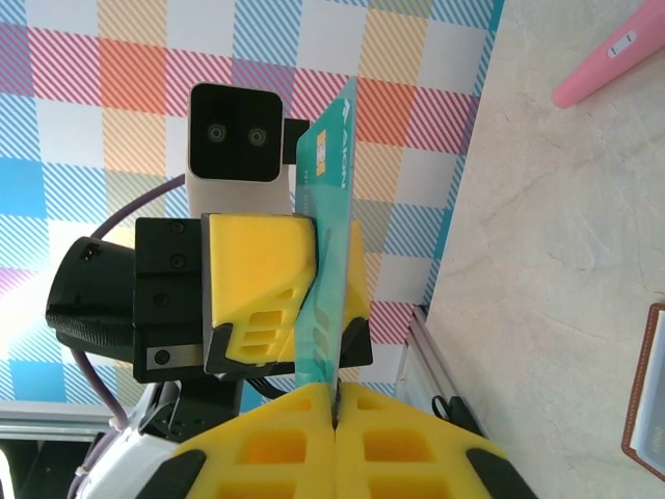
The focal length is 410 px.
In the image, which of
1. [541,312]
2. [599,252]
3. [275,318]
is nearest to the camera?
[275,318]

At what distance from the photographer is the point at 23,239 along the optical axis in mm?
617

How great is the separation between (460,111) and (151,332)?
22.39 inches

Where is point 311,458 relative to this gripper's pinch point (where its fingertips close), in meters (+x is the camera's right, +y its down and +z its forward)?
(-0.004, -0.004, -0.032)

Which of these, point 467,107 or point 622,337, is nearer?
point 622,337

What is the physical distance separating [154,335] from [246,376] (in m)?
0.046

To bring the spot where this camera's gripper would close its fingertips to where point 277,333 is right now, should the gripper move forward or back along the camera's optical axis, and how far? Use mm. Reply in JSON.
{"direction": "forward", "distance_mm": 38}

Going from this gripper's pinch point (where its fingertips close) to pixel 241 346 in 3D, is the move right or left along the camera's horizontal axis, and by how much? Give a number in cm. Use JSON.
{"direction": "left", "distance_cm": 3.0}

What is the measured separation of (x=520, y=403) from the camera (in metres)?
0.394

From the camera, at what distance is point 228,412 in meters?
0.264

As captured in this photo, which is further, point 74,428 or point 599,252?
point 74,428

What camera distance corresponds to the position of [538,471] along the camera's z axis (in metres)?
0.358

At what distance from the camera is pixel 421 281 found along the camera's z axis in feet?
2.299

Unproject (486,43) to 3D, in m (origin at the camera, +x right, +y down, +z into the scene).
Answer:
(0.226, -0.296, 0.576)

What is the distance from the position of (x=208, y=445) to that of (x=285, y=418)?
14mm

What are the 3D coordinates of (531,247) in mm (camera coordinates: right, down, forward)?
(202, -3, 402)

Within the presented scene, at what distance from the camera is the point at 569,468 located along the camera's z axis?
0.323 metres

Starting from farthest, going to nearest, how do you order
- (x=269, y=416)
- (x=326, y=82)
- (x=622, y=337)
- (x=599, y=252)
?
(x=326, y=82) > (x=599, y=252) > (x=622, y=337) > (x=269, y=416)

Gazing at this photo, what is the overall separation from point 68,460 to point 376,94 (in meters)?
0.860

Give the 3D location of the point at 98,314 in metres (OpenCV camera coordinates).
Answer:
(-0.126, 0.035, 0.223)

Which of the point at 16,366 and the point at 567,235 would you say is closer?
the point at 567,235

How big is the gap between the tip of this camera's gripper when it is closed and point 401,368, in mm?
691

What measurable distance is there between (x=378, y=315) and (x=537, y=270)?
359 millimetres

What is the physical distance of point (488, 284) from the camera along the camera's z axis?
0.475 meters

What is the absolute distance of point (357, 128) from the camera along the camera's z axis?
601 millimetres

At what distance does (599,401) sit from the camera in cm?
30.2
